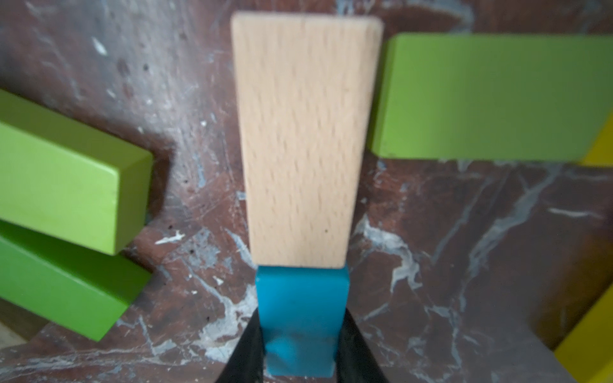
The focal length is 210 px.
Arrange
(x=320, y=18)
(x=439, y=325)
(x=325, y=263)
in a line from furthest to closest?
(x=439, y=325) > (x=325, y=263) > (x=320, y=18)

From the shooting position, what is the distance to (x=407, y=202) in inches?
2.87

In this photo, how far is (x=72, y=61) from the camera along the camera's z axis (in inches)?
2.24

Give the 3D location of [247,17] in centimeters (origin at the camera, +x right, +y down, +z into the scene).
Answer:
(-1.0, -3.1, 4.1)

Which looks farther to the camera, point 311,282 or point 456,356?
point 456,356

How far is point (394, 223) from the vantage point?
0.252 feet

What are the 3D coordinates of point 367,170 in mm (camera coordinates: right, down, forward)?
(21, -6, 68)

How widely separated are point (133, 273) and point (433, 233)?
114mm

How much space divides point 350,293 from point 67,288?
4.05 inches

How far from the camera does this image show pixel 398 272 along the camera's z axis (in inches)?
3.42

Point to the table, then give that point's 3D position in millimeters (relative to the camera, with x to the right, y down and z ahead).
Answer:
(464, 265), at (65, 27, 85)

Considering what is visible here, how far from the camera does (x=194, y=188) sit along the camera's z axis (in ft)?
0.238

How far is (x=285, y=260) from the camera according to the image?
2.60 inches

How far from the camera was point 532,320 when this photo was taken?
98mm

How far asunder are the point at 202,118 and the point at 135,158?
2.2 cm

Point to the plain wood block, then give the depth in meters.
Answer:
(305, 138), 0.050 meters

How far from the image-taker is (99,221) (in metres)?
0.061

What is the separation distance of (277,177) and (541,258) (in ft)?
0.346

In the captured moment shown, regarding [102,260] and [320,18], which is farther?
[102,260]
